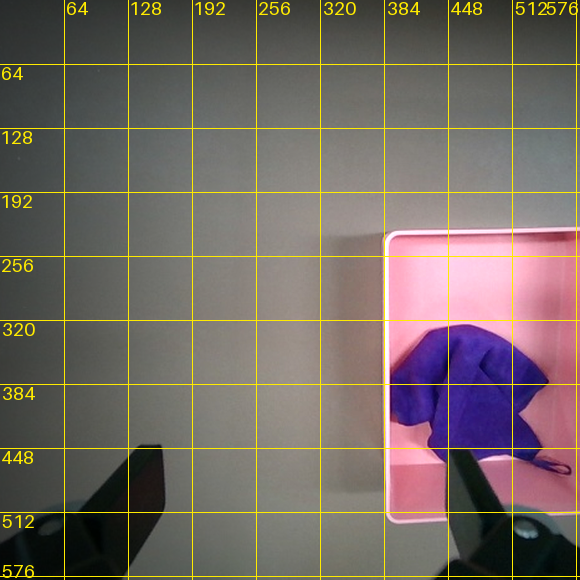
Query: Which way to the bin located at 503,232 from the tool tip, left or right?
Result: right
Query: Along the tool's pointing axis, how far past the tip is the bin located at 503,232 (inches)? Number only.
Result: 14.4
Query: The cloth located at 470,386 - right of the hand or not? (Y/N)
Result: Y
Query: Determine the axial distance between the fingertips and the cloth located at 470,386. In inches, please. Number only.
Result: 15.6
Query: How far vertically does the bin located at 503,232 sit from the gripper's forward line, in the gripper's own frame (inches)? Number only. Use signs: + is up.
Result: 2.9
